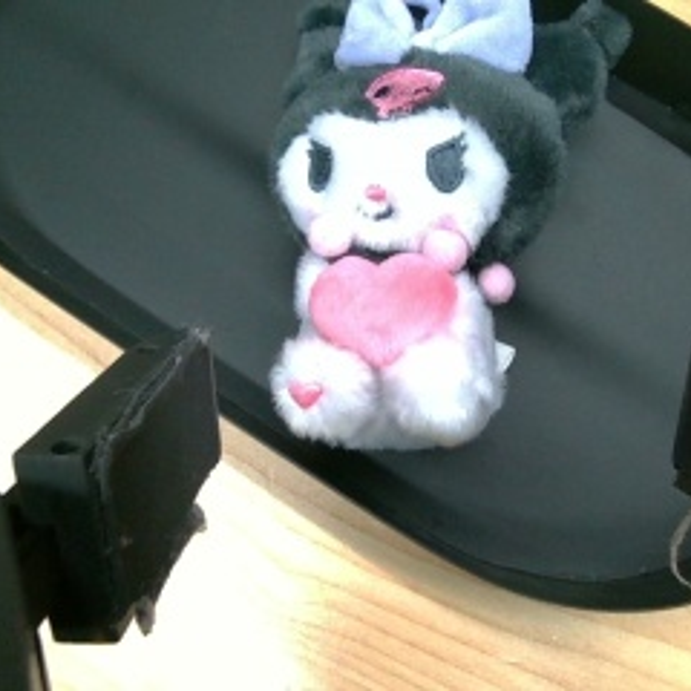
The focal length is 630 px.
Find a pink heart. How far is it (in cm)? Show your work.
Position in the image: (381, 306)
Edges: (327, 335), (436, 265)
Span in pixels = sqrt((436 - 327)^2 + (335 - 265)^2) = 130 px
Real span ≈ 2.8 cm
Distance from the camera = focal length * real span / span in pixels = 630 * 2.8 / 130 = 13.6 cm
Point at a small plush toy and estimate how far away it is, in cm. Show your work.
Position in the image: (441, 90)
Edges: (274, 176), (529, 238)
Span in pixels = sqrt((529 - 274)^2 + (238 - 176)^2) = 262 px
Real span ≈ 6.4 cm
Distance from the camera = focal length * real span / span in pixels = 630 * 6.4 / 262 = 15.4 cm
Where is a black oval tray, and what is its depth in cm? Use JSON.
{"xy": [76, 116], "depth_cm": 19.5}
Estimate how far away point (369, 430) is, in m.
0.14
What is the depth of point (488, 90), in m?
0.14
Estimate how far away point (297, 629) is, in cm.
17.1
